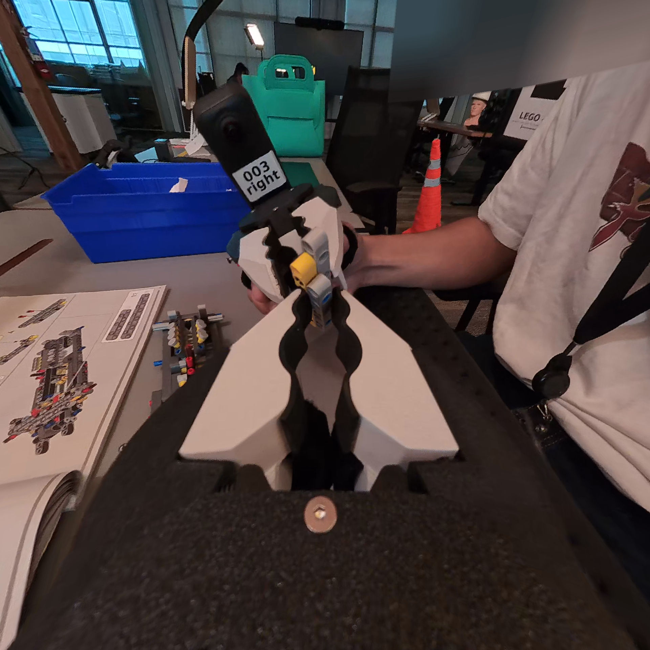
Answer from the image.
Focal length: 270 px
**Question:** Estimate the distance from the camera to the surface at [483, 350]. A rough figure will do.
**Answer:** Its depth is about 42 cm.

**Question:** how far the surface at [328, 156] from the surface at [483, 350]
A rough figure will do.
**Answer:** 128 cm

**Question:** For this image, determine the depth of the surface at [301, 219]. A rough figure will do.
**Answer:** 19 cm, roughly.

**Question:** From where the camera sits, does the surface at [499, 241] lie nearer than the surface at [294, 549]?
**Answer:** no

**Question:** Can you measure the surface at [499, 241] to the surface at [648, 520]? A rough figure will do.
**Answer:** roughly 32 cm

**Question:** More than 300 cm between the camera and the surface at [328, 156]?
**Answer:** no

